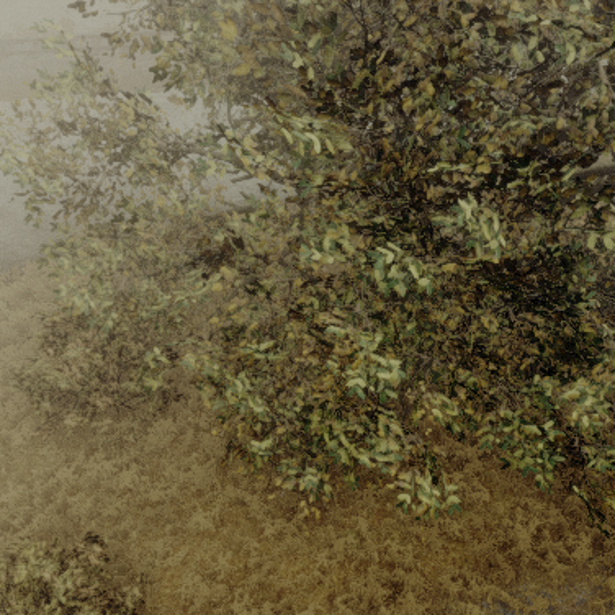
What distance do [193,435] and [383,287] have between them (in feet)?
26.5

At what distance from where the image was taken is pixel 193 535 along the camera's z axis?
10668 millimetres

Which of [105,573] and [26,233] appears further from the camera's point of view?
[26,233]

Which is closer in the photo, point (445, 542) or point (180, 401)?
point (445, 542)

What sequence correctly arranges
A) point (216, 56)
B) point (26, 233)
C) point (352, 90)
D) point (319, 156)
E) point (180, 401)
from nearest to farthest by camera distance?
point (352, 90) → point (319, 156) → point (216, 56) → point (180, 401) → point (26, 233)

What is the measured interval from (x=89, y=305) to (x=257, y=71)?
6.45 meters

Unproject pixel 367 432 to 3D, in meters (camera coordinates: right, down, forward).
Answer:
(0.92, 1.93, 7.81)

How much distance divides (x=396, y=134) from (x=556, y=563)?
9.20 meters

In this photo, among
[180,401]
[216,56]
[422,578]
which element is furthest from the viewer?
[180,401]

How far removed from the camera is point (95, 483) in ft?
37.9

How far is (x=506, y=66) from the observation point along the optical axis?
5.36 meters

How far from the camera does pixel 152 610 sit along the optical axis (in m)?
9.69

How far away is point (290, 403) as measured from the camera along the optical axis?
9664 mm

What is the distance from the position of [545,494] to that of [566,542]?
1.09 m

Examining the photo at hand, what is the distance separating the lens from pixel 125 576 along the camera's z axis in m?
9.84

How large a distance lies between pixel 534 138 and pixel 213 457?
31.8 feet

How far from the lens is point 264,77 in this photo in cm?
708

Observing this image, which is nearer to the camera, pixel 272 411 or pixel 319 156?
pixel 319 156

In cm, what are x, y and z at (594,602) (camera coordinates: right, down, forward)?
(531, 546, 900)

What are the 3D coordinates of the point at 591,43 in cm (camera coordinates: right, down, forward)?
(287, -264, 534)

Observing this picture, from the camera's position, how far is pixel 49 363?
1100cm

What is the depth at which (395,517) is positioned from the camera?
1074 cm

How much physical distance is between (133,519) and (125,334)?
3912 millimetres
